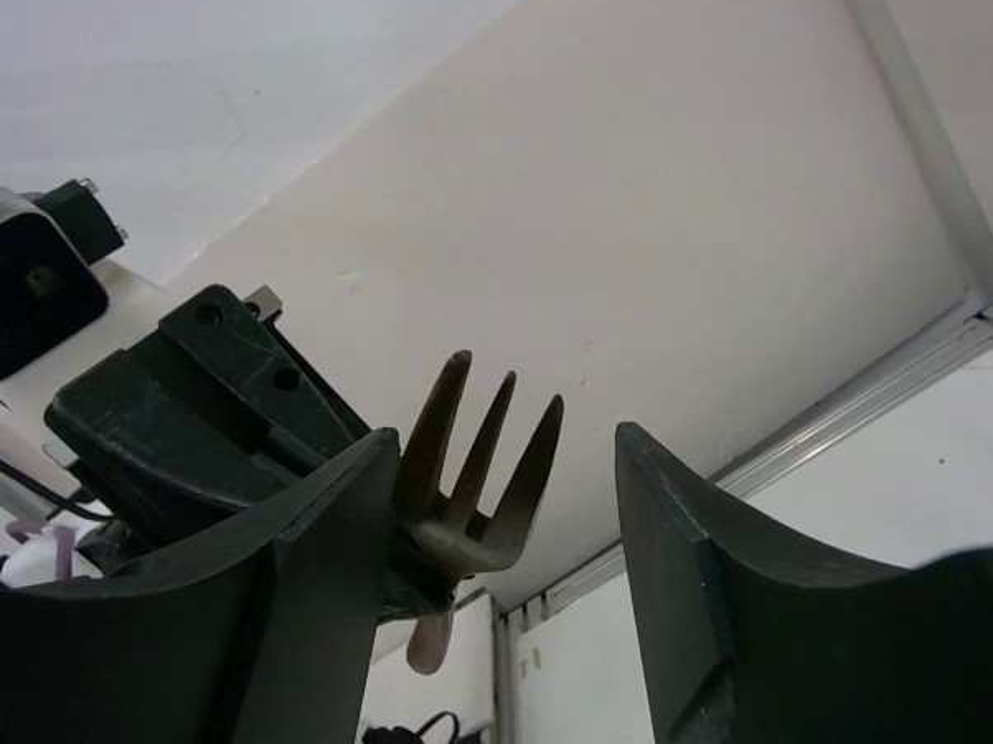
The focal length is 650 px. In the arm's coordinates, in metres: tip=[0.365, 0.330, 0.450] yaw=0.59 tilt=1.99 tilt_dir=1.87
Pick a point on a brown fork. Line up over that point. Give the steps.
Brown fork: at (467, 545)
Going straight down, the gripper lands: below the picture
Offset right in the picture ≈ -0.008 m
Offset up in the picture ≈ -0.032 m (measured in the arm's xy plane; from this camera angle, the point appears above the landing spot)
Picture right, in the arm's axes = (cos(yaw), sin(yaw)) = (cos(0.59), sin(0.59)) = (0.831, 0.556)
Picture up, in the arm's axes = (-sin(yaw), cos(yaw)) = (-0.556, 0.831)
Move = offset right × picture right + offset up × picture up = -0.008 × (0.831, 0.556) + (-0.032) × (-0.556, 0.831) = (0.011, -0.031) m
New position = tip + move = (0.365, 0.330) + (0.011, -0.031) = (0.376, 0.299) m
Distance to move = √(0.011² + (-0.031)²) = 0.033 m
Lined up to begin with (within 0.02 m)? 0.033 ≥ 0.02, so no
